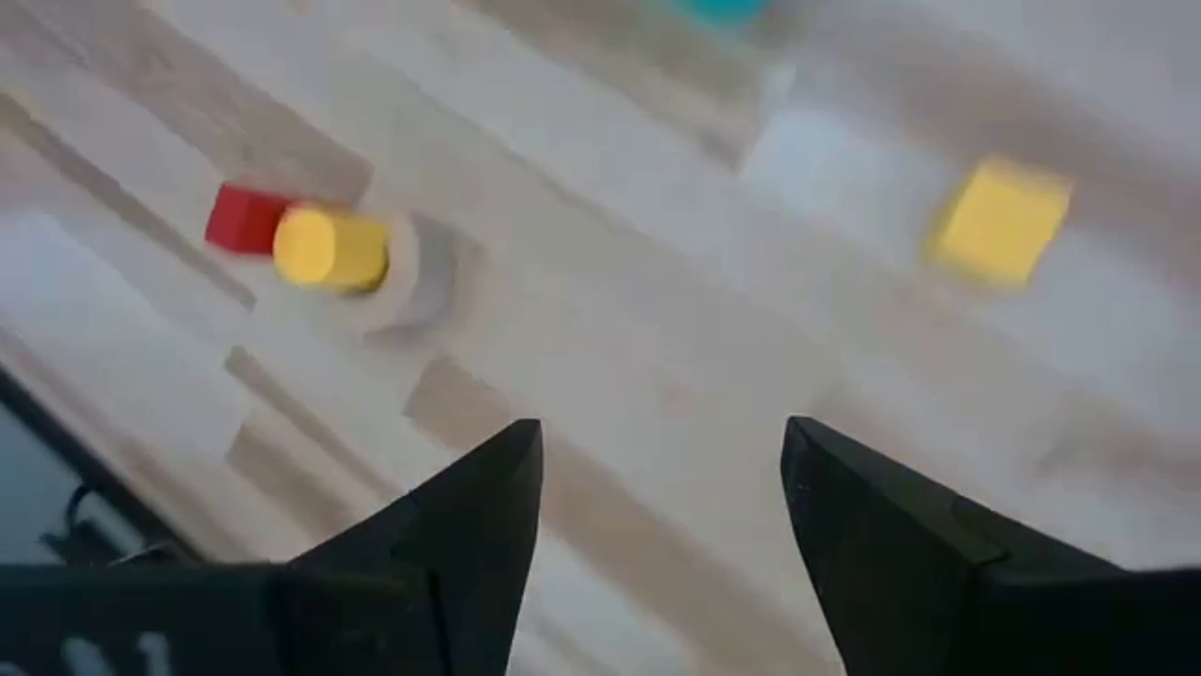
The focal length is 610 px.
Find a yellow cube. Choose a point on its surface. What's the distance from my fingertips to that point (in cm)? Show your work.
Where the fingertips would meet: pixel (670, 444), depth ≈ 10.9 cm
Yellow cube: pixel (995, 233), depth ≈ 20.3 cm
Ahead = object depth − fingertip depth = 20.3 − 10.9 = 9.4 cm
Right of the fingertips ≈ 12.0 cm
Down from the fingertips ≈ -5.5 cm
Distance = √(ahead² + right² + down²) = √(9.4² + 12.0² + (-5.5)²) = 16.2 cm
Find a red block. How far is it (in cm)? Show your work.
Location: (248, 209)
Edge pixels: (241, 251), (256, 191)
Span in pixels = √((256 − 241)² + (251 − 191)²) = 62 px
Actual span ≈ 2.4 cm
Distance = focal length × actual span ÷ span in pixels = 610 × 2.4 ÷ 62 = 23.6 cm
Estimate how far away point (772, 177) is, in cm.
24.2
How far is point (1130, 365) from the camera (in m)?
0.215
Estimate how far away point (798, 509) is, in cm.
9.7
